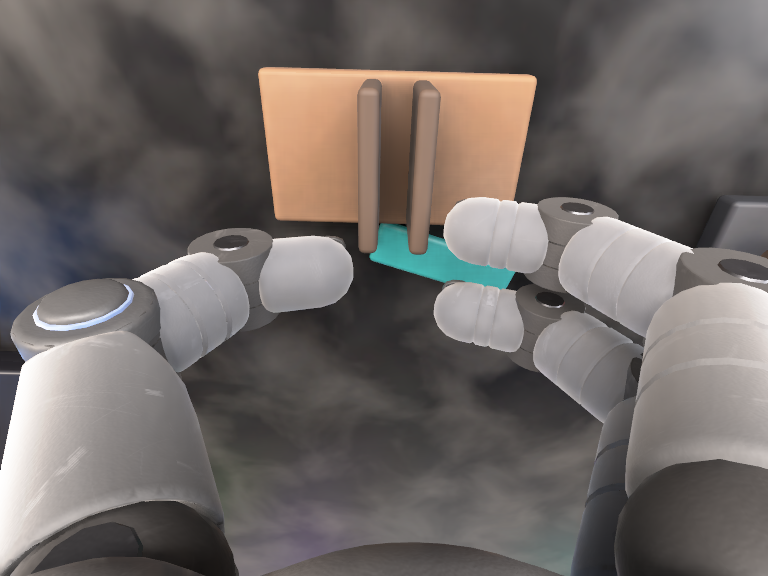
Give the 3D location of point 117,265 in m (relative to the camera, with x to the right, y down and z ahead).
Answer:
(-0.115, -0.010, 0.177)

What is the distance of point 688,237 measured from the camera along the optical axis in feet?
0.548

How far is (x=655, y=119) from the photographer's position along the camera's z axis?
0.144 m

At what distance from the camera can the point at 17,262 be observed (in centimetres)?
17.7

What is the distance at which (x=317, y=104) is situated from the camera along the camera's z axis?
0.136 metres

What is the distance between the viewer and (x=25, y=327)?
0.271 feet

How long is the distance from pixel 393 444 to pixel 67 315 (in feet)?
0.614

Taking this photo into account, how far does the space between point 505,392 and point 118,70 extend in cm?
21.2

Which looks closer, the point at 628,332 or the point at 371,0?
the point at 371,0

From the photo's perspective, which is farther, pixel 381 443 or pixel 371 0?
pixel 381 443

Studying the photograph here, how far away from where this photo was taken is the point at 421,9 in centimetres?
12.8

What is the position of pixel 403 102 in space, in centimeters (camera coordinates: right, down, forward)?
(0.6, -6.1, 13.5)

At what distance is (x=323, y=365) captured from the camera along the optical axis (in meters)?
0.205

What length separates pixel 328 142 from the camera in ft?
0.465

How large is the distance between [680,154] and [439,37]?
0.097m

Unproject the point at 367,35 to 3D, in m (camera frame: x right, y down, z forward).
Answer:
(-0.005, -0.081, 0.132)

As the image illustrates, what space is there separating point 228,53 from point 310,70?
2.9 centimetres

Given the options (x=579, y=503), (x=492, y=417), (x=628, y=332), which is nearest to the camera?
(x=628, y=332)

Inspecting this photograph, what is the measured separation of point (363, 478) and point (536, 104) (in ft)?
0.723

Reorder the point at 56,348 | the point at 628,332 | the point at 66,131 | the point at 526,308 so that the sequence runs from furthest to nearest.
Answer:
1. the point at 628,332
2. the point at 66,131
3. the point at 526,308
4. the point at 56,348

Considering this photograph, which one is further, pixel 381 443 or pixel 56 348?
pixel 381 443

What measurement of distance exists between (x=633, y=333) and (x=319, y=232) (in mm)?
151

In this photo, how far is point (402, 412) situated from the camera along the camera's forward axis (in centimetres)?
22.1
